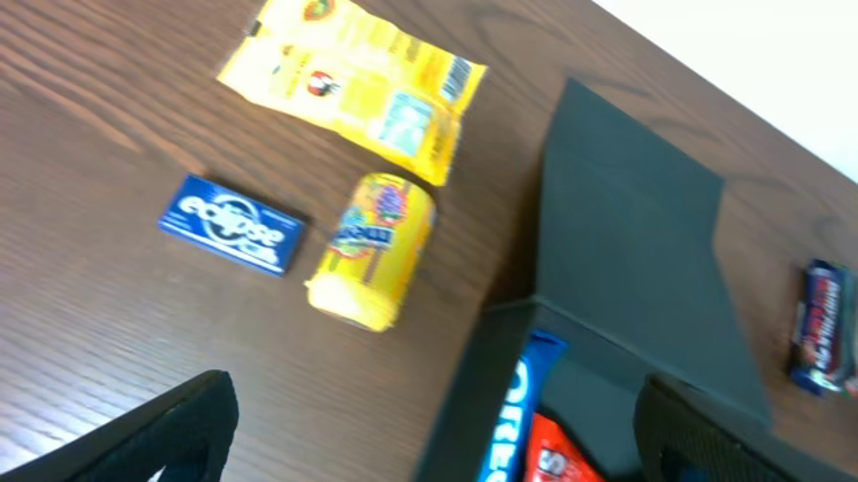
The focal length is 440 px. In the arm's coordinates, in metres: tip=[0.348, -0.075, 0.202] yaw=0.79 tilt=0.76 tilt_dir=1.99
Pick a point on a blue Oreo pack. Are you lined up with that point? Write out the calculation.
Blue Oreo pack: pixel (212, 216)
Spot straight below the gripper: (324, 363)
Offset right in the picture ~ -0.076 m
Offset up in the picture ~ 0.088 m
Picture right, in the arm's axes = (cos(yaw), sin(yaw)) = (cos(0.79), sin(0.79)) = (0.704, 0.710)
Picture up, in the arm's axes = (-sin(yaw), cos(yaw)) = (-0.710, 0.704)
Move = offset right * picture right + offset up * picture up = -0.076 * (0.704, 0.710) + 0.088 * (-0.710, 0.704) = (-0.116, 0.008) m
Target = tip + move = (0.348, -0.075) + (-0.116, 0.008) = (0.232, -0.067) m
Length of the move = sqrt((-0.116)**2 + 0.008**2) = 0.116 m
Lined up (within 0.02 m)? 0.116 >= 0.02, so no
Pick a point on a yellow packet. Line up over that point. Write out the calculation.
Yellow packet: pixel (326, 64)
Spot straight below the gripper: (324, 363)
Offset right in the picture ~ -0.016 m
Offset up in the picture ~ 0.204 m
Picture right, in the arm's axes = (cos(yaw), sin(yaw)) = (cos(0.79), sin(0.79)) = (0.704, 0.710)
Picture up, in the arm's axes = (-sin(yaw), cos(yaw)) = (-0.710, 0.704)
Move = offset right * picture right + offset up * picture up = -0.016 * (0.704, 0.710) + 0.204 * (-0.710, 0.704) = (-0.156, 0.132) m
Target = tip + move = (0.348, -0.075) + (-0.156, 0.132) = (0.192, 0.057) m
Length of the move = sqrt((-0.156)**2 + 0.132**2) = 0.204 m
Already lined up (within 0.02 m)? 0.204 >= 0.02, so no
